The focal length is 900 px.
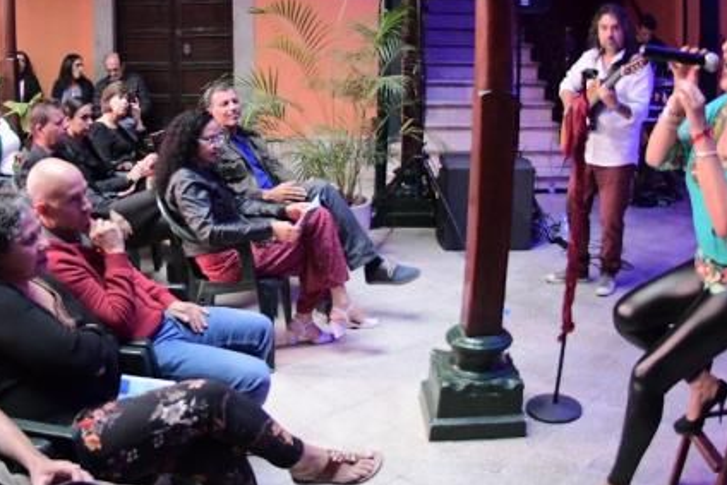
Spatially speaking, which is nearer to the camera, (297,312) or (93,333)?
(93,333)

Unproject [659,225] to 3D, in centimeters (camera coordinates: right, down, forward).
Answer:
(215, -16, 707)

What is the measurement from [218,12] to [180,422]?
7974 mm

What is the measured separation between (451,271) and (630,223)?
2.01 m

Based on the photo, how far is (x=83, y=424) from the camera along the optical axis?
7.62ft

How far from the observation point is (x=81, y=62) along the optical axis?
30.8ft

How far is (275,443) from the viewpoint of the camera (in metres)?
2.60

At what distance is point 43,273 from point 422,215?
4231mm

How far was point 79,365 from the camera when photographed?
7.82 ft

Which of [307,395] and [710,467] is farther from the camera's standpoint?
[307,395]

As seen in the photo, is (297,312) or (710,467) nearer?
(710,467)

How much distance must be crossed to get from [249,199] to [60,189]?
190 cm

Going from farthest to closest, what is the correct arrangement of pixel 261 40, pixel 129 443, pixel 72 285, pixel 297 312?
1. pixel 261 40
2. pixel 297 312
3. pixel 72 285
4. pixel 129 443

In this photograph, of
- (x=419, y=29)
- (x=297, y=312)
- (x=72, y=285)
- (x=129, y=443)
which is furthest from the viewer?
(x=419, y=29)

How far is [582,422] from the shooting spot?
3649 mm

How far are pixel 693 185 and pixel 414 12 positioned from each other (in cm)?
418

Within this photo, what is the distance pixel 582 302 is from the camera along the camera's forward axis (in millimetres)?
5142

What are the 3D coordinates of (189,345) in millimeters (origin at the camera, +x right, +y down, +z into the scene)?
(-596, 344, 3050)

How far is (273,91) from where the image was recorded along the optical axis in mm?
8506

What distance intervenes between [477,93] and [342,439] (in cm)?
138

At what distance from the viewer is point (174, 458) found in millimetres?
2391

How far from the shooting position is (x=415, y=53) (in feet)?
21.8

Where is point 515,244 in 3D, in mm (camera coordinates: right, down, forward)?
(978, -8, 6213)
